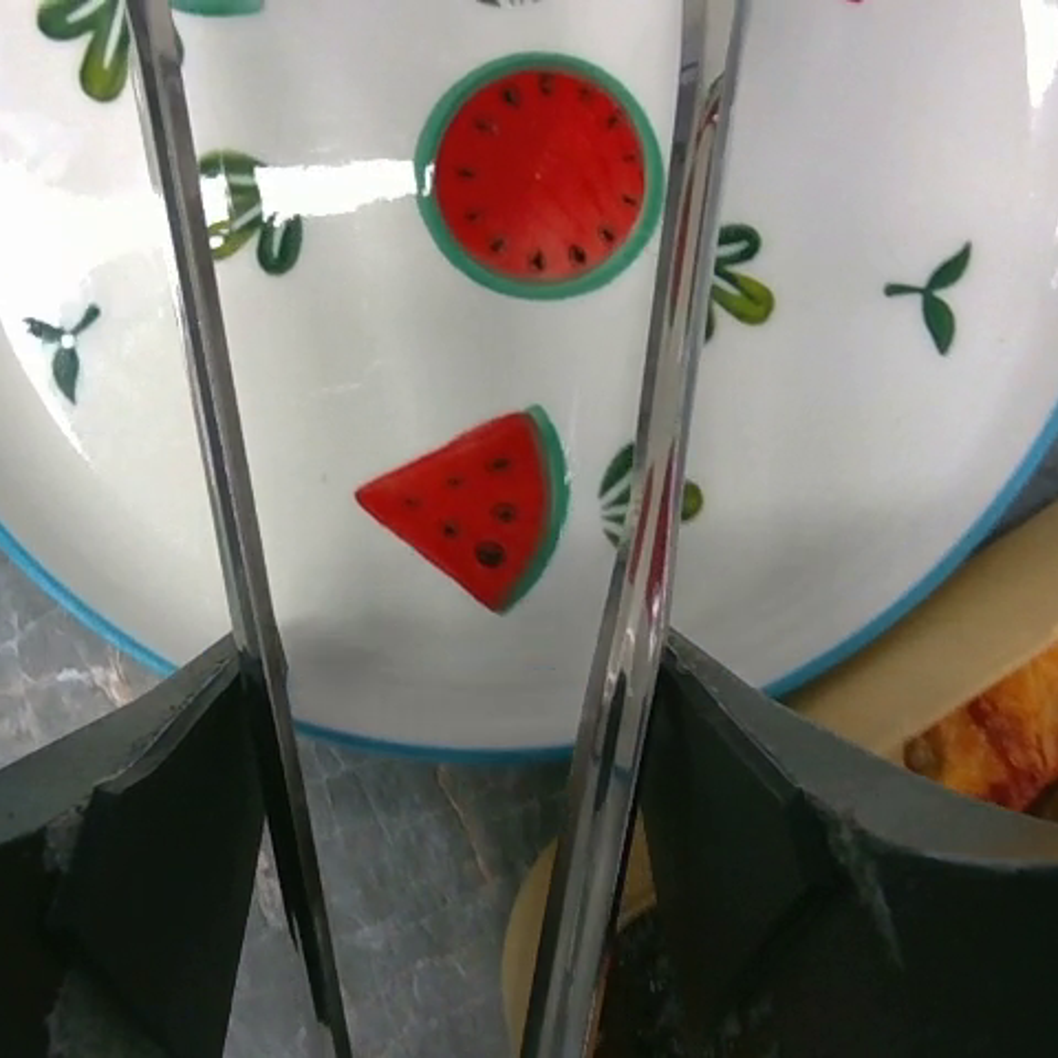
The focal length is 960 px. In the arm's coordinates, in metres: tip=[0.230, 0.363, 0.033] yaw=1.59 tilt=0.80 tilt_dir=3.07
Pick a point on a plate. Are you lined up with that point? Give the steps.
Plate: pixel (430, 137)
Where the gripper would land, going straight down: (446, 624)
Error right in the image: about -0.001 m
Error up in the image: about 0.081 m
Image right, in the arm's axes = (cos(yaw), sin(yaw)) = (cos(1.59), sin(1.59)) = (-0.019, 1.000)
Image up, in the arm's axes = (-sin(yaw), cos(yaw)) = (-1.000, -0.019)
Move = error right * image right + error up * image up = -0.001 * (-0.019, 1.000) + 0.081 * (-1.000, -0.019) = (-0.081, -0.003) m
Target = tip + move = (0.230, 0.363) + (-0.081, -0.003) = (0.149, 0.360) m
Length of the move = sqrt((-0.081)^2 + (-0.003)^2) = 0.081 m
Lined up (within 0.02 m)? 0.081 >= 0.02, so no
